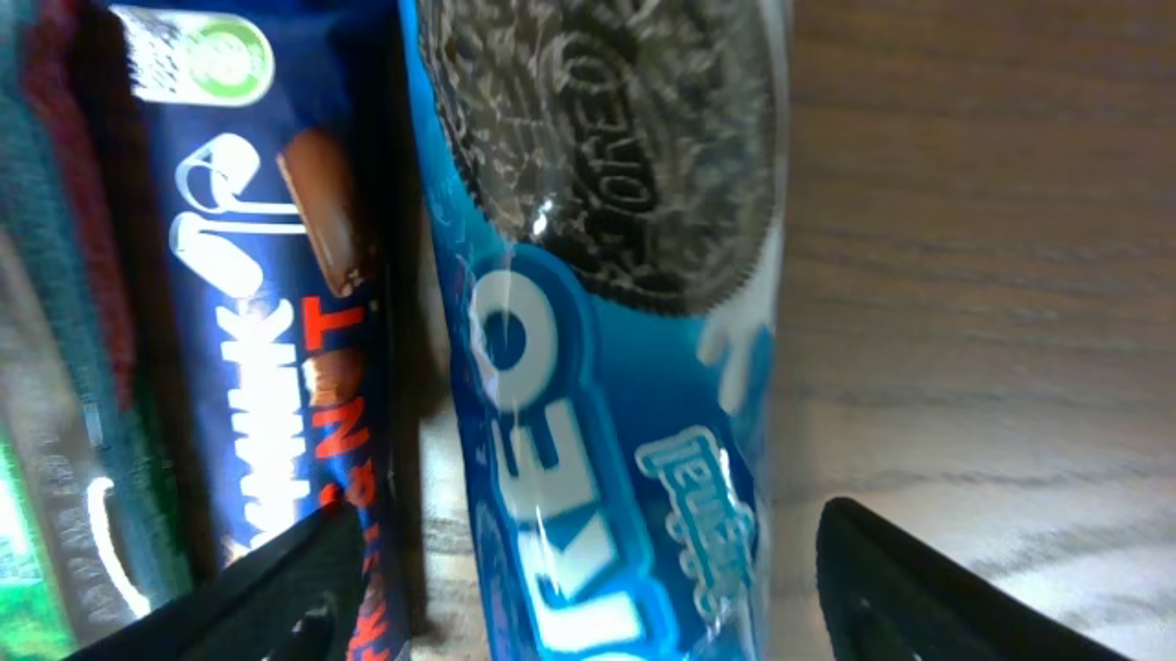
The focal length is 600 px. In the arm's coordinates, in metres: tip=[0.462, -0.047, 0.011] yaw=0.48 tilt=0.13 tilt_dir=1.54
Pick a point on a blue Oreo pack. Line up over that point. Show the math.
Blue Oreo pack: pixel (598, 103)
Going straight down, the gripper lands at: (581, 545)
Error right in the image ≈ 0.001 m
Error up in the image ≈ 0.064 m
Image right, in the arm's axes = (cos(yaw), sin(yaw)) = (cos(0.48), sin(0.48)) = (0.887, 0.462)
Image up, in the arm's axes = (-sin(yaw), cos(yaw)) = (-0.462, 0.887)
Move = error right × image right + error up × image up = 0.001 × (0.887, 0.462) + 0.064 × (-0.462, 0.887) = (-0.029, 0.057) m
Target = tip + move = (0.462, -0.047) + (-0.029, 0.057) = (0.433, 0.010) m
Length of the move = √((-0.029)² + 0.057²) = 0.064 m
Lined up before the move (within 0.02 m)? 0.064 ≥ 0.02, so no
